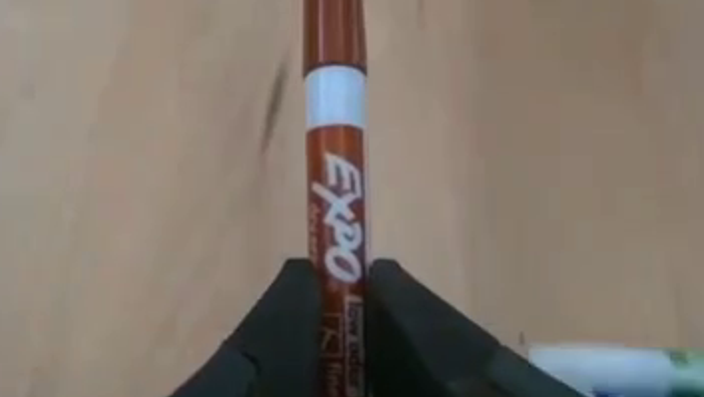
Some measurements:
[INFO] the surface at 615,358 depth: 5.8 in
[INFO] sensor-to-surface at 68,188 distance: 5.9 in
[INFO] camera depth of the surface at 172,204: 6.0 in
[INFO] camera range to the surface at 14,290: 5.4 in
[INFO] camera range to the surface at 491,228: 6.4 in
